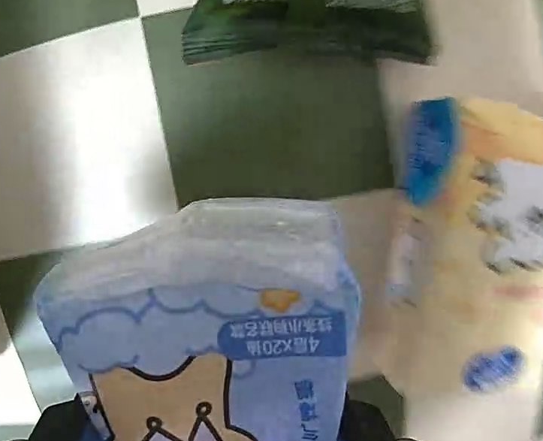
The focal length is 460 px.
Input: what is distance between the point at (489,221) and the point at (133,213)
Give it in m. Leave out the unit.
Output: 0.117
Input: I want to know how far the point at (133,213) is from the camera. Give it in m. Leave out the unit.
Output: 0.156
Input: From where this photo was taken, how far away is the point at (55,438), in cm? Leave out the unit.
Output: 7.9
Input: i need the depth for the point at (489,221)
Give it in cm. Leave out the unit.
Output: 12.6
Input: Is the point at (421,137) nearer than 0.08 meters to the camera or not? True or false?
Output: False
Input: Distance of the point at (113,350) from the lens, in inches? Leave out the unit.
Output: 3.3
